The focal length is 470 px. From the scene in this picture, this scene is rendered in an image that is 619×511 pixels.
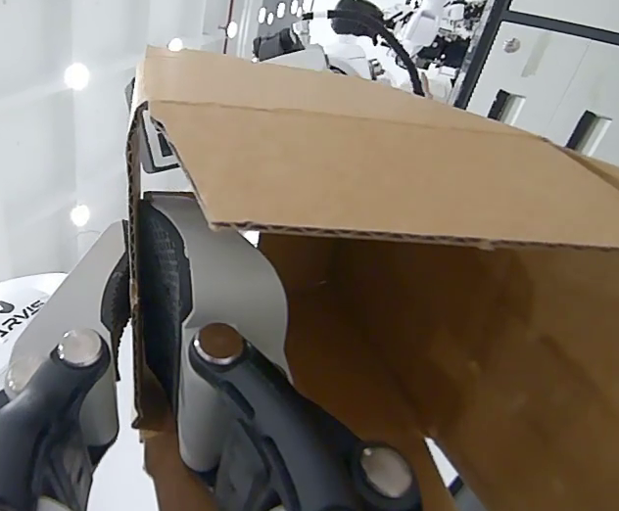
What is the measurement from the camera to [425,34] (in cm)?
194.1

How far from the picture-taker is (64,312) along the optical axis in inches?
3.60

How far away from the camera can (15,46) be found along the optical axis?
3394mm

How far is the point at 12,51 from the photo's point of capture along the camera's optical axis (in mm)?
3369

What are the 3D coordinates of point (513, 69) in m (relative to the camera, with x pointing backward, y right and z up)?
(-0.864, 0.331, 0.307)

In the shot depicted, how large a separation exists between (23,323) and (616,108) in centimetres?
92.1

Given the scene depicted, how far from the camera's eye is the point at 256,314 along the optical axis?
9.8 cm

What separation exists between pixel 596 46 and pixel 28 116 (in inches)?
169.36

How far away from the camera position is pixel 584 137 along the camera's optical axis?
2.968 ft

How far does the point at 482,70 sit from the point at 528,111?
10.5cm

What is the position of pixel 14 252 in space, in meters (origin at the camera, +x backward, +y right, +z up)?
(-4.135, -2.930, -0.006)

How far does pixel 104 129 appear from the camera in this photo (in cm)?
490.1

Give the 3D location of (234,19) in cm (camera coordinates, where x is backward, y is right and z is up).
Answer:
(-665.2, -108.3, 341.6)

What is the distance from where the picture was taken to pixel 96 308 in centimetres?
9.4

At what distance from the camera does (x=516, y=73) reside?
868 mm
